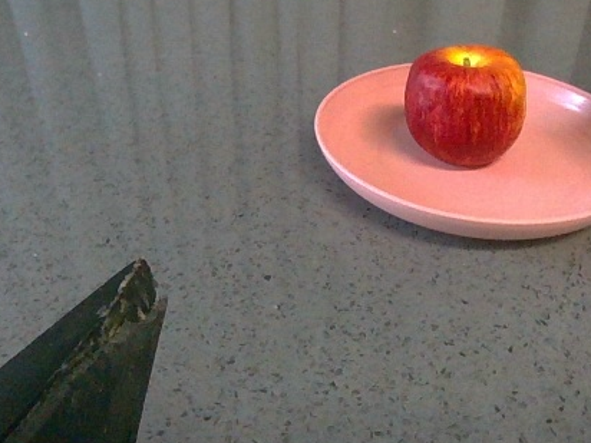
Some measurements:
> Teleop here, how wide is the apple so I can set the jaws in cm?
6.8 centimeters
